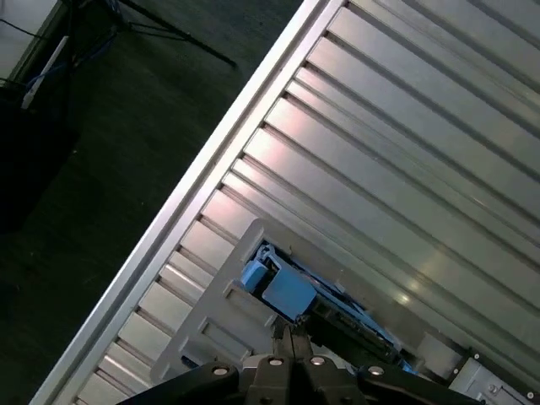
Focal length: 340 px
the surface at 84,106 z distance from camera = 1.186 m
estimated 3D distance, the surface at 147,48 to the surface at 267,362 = 1.316 m
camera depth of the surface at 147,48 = 1.190 m
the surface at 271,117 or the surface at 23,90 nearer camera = the surface at 271,117
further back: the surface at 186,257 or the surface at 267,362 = the surface at 186,257
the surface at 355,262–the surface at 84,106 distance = 1.196 m
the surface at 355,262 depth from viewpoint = 0.354 m
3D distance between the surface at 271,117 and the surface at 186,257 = 0.174 m
